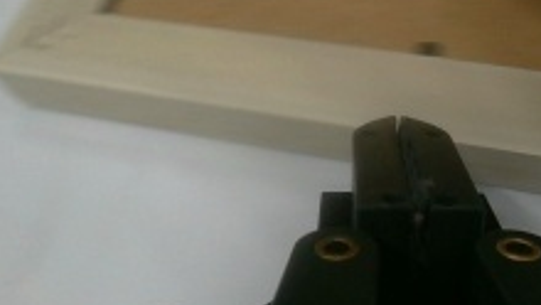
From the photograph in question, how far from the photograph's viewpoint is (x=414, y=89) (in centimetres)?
11.2

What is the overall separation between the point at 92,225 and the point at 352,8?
0.310ft

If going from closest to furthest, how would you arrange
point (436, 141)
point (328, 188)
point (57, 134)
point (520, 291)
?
point (520, 291)
point (436, 141)
point (328, 188)
point (57, 134)

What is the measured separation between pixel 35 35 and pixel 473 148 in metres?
0.126

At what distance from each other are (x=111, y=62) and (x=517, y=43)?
0.112 m

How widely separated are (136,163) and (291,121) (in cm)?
4.6

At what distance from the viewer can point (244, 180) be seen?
0.460ft

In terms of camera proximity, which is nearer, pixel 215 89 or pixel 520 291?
pixel 520 291

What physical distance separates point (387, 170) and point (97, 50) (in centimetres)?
10.0

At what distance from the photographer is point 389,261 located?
7.7 cm

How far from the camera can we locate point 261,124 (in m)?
0.137

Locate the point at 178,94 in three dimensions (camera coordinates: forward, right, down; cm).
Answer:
(14.1, -2.3, -1.5)

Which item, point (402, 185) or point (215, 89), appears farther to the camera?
point (215, 89)

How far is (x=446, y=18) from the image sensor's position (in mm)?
151

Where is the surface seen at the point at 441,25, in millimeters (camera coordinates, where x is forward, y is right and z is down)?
(150, 50, -37)

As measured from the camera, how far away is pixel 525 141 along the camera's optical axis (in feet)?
0.380

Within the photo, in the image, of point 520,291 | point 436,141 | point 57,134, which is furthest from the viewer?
point 57,134

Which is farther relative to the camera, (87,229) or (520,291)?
(87,229)

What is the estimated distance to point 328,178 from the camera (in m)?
0.136

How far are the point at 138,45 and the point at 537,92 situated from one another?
4.15 inches

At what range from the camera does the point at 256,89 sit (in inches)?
5.39

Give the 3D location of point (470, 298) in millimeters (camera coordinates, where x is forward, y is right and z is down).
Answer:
(74, 29, 21)

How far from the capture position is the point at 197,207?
139 millimetres
